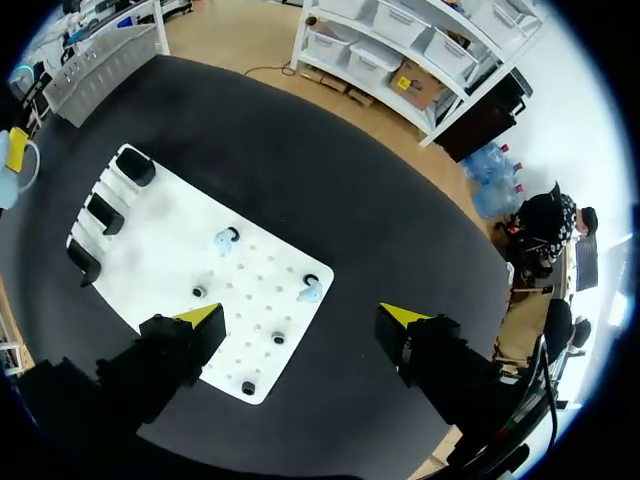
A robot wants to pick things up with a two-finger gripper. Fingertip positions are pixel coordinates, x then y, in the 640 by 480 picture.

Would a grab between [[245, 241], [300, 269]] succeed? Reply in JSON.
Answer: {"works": false, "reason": "misses"}

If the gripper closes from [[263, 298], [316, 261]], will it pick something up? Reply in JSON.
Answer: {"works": false, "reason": "slips"}

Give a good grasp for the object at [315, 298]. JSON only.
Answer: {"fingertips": [[285, 312], [331, 274]]}

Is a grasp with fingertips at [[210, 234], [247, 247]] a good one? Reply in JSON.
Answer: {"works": true}

